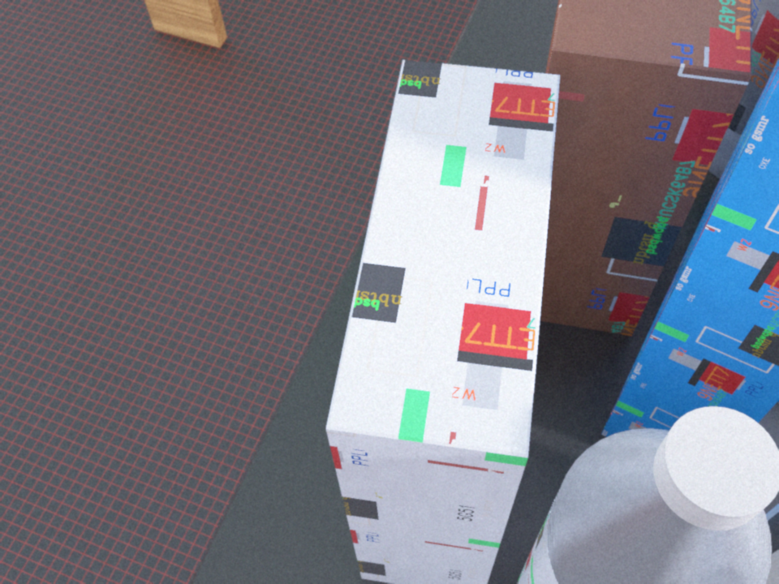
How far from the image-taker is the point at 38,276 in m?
1.475

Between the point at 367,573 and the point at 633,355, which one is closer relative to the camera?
the point at 367,573

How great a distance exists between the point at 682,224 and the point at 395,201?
0.164 metres

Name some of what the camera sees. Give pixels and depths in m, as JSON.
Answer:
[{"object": "bottle", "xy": [664, 507], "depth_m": 0.244}]

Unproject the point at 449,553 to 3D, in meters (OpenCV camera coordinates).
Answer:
(0.025, 0.107, 0.357)

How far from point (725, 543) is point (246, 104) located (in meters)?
1.524

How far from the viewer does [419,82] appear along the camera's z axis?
323 mm

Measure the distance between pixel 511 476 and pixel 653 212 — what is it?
17.6 centimetres

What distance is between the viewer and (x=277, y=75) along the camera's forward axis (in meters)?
1.696

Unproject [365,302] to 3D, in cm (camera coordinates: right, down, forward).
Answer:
(-0.8, 0.3, 27.6)

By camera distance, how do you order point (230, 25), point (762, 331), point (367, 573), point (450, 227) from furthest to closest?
point (230, 25) > point (367, 573) > point (762, 331) > point (450, 227)

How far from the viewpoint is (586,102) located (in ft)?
1.123

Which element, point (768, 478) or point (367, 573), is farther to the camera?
point (367, 573)

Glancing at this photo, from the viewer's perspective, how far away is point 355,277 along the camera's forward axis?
51.4 cm

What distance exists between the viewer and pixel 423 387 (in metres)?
0.261

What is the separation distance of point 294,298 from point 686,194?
1103mm

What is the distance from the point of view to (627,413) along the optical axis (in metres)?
0.427

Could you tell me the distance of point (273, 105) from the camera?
1657 mm
